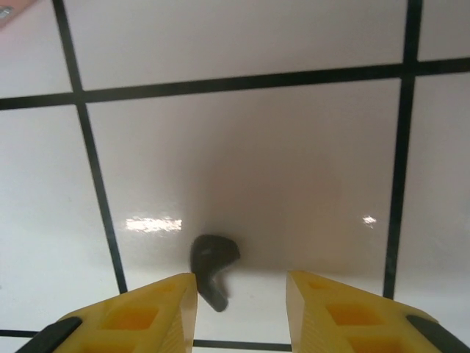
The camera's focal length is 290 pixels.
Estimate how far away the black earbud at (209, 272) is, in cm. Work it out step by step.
Real span ≈ 2.4 cm
Edge pixels: (203, 298), (220, 235)
Span in pixels = √((220 - 203)² + (298 - 235)²) = 65 px
Distance from the camera = focal length × real span / span in pixels = 290 × 2.4 / 65 = 10.7 cm
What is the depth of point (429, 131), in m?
0.083
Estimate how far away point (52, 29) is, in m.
0.088
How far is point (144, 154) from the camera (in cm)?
9.7
